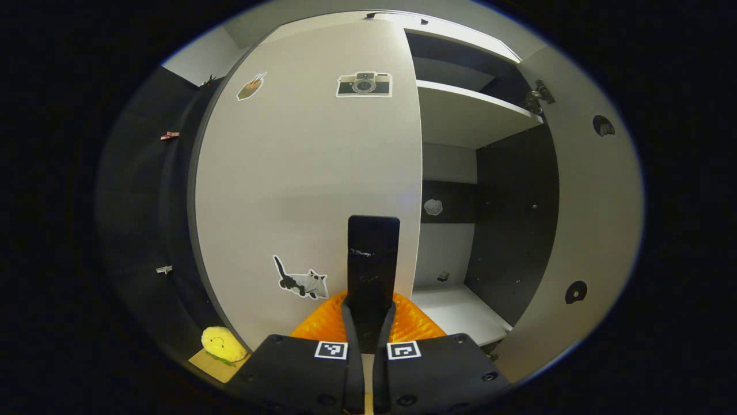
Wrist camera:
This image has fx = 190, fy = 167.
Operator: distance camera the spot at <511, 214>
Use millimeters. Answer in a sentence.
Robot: Measured from the camera, the spot at <511, 214> is 289 mm away.
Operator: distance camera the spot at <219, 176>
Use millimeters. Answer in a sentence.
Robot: Measured from the camera, the spot at <219, 176> is 144 mm away.
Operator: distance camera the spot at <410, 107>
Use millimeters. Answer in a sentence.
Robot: Measured from the camera, the spot at <410, 107> is 140 mm away.
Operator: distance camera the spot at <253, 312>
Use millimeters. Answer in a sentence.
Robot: Measured from the camera, the spot at <253, 312> is 158 mm away.
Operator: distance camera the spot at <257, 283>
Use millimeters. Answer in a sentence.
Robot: Measured from the camera, the spot at <257, 283> is 153 mm away.
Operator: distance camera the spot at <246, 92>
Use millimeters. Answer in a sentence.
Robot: Measured from the camera, the spot at <246, 92> is 138 mm away.
